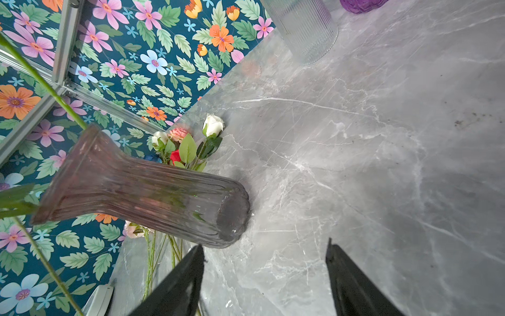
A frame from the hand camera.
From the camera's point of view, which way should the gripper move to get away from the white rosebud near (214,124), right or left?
right

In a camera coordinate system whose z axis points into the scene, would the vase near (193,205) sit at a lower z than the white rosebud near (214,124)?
yes

